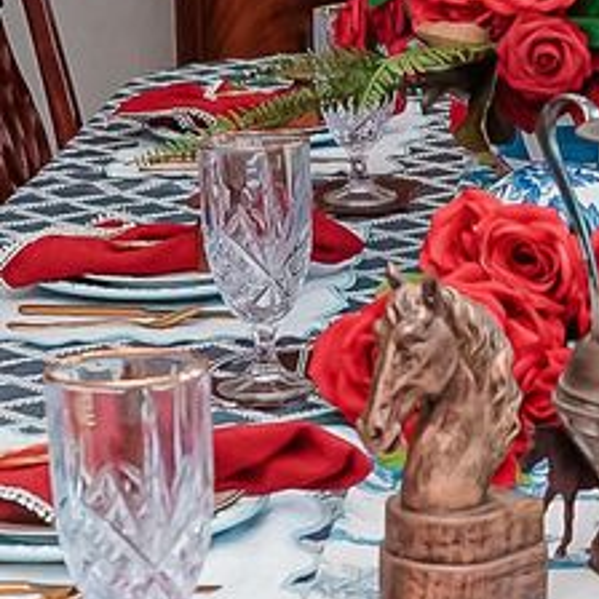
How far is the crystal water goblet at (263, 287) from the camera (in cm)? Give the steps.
Opposite edges: (253, 131), (265, 408)
True size: about 16.9 cm
Size in the image = sqrt((265 - 253)^2 + (408 - 131)^2) = 277 px
Focal length: about 2550 px
Depth = focal length * true size / size in the image = 2550 * 16.9 / 277 = 155.6 cm
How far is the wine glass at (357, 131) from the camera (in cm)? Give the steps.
Opposite edges: (358, 50), (352, 217)
True size: about 14.4 cm
Size in the image = sqrt((358 - 352)^2 + (217 - 50)^2) = 167 px
Depth = focal length * true size / size in the image = 2550 * 14.4 / 167 = 219.9 cm
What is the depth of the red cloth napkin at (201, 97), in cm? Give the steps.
Opposite edges: (124, 98), (275, 95)
True size: about 15.5 cm
Size in the image = sqrt((275 - 124)^2 + (98 - 95)^2) = 151 px
Depth = focal length * true size / size in the image = 2550 * 15.5 / 151 = 261.8 cm
